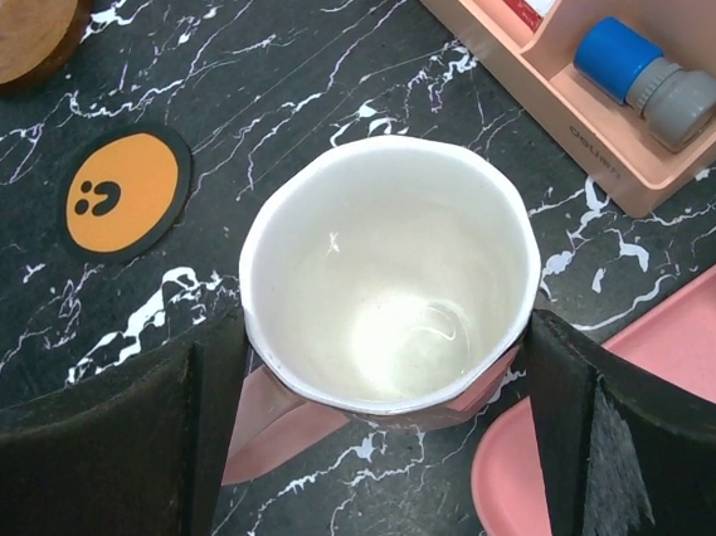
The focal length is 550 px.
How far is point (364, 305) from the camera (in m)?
0.168
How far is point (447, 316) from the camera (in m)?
0.170
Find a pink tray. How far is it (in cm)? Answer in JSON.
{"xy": [710, 341], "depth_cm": 23.0}
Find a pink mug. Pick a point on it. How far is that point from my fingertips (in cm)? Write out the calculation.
Where the fingertips would meet: at (387, 320), depth: about 14.9 cm
Pink mug: at (390, 266), depth: about 16.7 cm
Ahead = object depth - fingertip depth = 16.7 - 14.9 = 1.8 cm
Right of the fingertips: about 0.0 cm
Down from the fingertips: about -1.5 cm
Straight-line distance = sqrt(ahead^2 + right^2 + down^2) = sqrt(1.8^2 + 0.0^2 + (-1.5)^2) = 2.3 cm
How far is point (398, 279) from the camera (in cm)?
16.9
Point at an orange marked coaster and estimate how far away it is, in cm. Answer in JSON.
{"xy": [127, 181], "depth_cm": 31.1}
